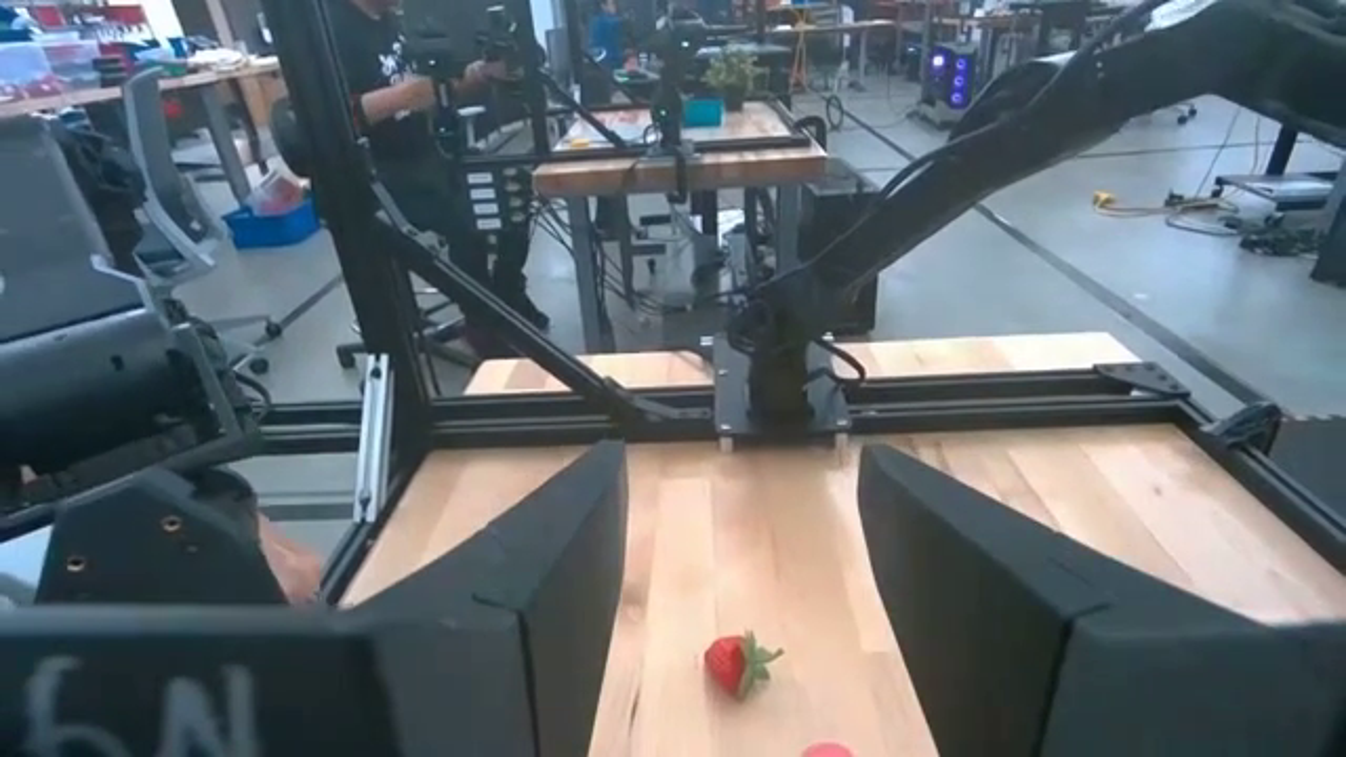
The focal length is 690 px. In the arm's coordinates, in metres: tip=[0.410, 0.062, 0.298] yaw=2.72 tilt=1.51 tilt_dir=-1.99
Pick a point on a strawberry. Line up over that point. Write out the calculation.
Strawberry: at (735, 663)
Where the gripper would land: below the picture
Gap right in the picture ≈ 0.006 m
Gap up in the picture ≈ 0.212 m
Picture right, in the arm's axes = (cos(yaw), sin(yaw)) = (cos(2.72), sin(2.72)) = (-0.912, 0.409)
Picture up, in the arm's axes = (-sin(yaw), cos(yaw)) = (-0.409, -0.912)
Move = gap right × picture right + gap up × picture up = 0.006 × (-0.912, 0.409) + 0.212 × (-0.409, -0.912) = (-0.092, -0.191) m
New position = tip + move = (0.410, 0.062) + (-0.092, -0.191) = (0.318, -0.129) m
Distance to move = √((-0.092)² + (-0.191)²) = 0.212 m
Lined up before moving (within 0.02 m)? 0.212 ≥ 0.02, so no
